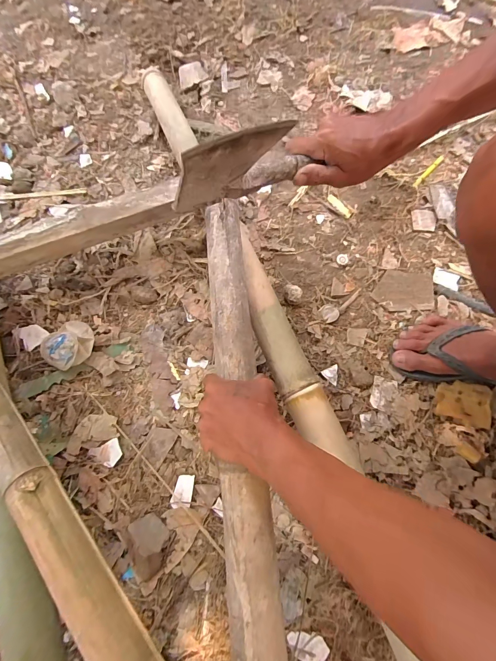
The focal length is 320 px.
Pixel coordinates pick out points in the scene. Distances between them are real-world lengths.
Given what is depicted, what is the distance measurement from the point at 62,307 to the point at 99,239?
0.501 feet

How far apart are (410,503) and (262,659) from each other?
0.807 feet

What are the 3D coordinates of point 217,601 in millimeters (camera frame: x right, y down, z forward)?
(-43, 377, 440)

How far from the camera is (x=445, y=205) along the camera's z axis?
0.655 metres

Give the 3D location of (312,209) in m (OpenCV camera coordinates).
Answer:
(0.139, -0.262, 0.683)

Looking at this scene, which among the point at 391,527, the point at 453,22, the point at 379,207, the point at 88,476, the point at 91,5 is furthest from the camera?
the point at 91,5

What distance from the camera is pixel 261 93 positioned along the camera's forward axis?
779mm

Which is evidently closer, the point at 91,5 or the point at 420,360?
the point at 420,360

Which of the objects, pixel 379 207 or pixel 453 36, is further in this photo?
pixel 453 36

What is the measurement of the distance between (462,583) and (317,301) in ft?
1.593

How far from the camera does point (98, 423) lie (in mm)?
537

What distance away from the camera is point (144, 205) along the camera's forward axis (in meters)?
0.546

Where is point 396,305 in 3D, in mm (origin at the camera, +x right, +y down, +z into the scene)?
(282, -48, 601)

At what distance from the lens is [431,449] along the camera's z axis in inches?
19.98

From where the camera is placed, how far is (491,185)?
21.6 centimetres

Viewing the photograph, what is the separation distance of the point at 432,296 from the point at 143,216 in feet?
1.805

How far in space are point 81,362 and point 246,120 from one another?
668 mm

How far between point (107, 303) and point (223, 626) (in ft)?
1.759

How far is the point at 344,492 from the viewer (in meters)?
0.243

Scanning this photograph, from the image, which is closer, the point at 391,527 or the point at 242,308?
the point at 391,527

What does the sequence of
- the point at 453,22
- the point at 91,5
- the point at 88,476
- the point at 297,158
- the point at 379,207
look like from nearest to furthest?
the point at 297,158, the point at 88,476, the point at 379,207, the point at 453,22, the point at 91,5

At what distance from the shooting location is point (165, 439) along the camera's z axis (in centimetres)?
52.3

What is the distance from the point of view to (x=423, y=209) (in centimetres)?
66.1
